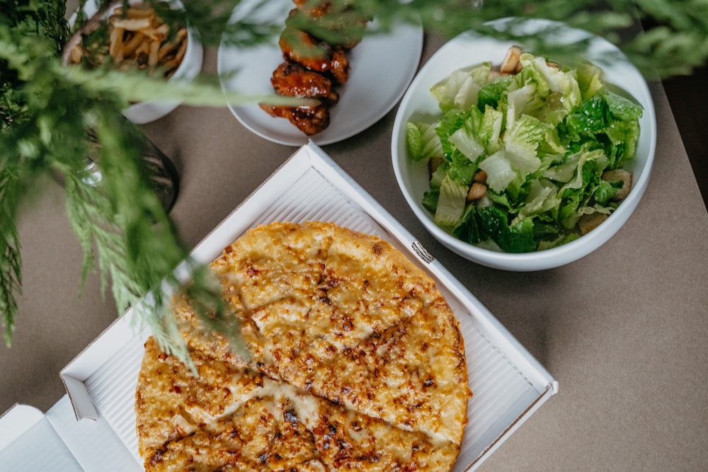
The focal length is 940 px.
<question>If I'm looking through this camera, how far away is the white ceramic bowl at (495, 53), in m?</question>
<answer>0.959 metres from the camera.</answer>
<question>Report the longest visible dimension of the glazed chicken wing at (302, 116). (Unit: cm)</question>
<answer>It comes to about 7.4 centimetres.</answer>
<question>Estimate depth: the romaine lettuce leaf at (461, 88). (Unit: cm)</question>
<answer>About 94.8 centimetres.</answer>
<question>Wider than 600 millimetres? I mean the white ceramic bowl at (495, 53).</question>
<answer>Nope</answer>
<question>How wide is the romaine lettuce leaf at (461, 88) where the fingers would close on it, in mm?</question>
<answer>About 39 millimetres across.</answer>
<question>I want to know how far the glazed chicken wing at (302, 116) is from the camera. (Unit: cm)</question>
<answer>The glazed chicken wing at (302, 116) sits about 99.5 centimetres away.</answer>
